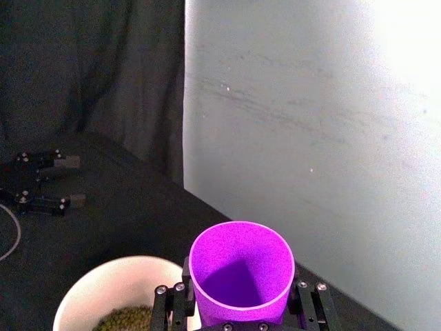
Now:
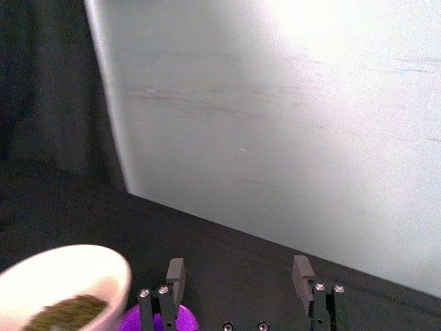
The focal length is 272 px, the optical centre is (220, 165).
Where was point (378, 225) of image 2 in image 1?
out of view
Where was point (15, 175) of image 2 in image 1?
[90, 150]
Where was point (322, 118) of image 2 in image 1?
[414, 159]
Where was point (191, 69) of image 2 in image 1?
[276, 76]
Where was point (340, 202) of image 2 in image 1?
[411, 252]
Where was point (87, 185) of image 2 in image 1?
[153, 176]
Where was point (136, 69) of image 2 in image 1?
[217, 65]
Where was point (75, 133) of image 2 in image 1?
[146, 117]
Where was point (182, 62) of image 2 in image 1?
[268, 67]
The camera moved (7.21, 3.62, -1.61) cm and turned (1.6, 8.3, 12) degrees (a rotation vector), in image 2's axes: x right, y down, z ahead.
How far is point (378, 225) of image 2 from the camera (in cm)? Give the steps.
Match in image 1: out of view, so can't triangulate
Depth by eye ≈ 64.4 cm
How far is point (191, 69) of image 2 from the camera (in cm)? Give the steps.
Match in image 1: (276, 76)
Lens distortion: small
Corrected for the turn = (276, 76) rotated by (-1.6, -8.3, -12) degrees = (217, 80)
Shift in x = 217 - 191 = 26 px
Pixels from centre = 217 - 220 = -3 px
Depth = (focal length · move right - pixels from centre · move ahead) / shift = (272 · 7.21 - (-3) · (-1.61)) / 26 = (1961.12 - 4.83) / 26 = 1956.29 / 26 = 75.2 cm
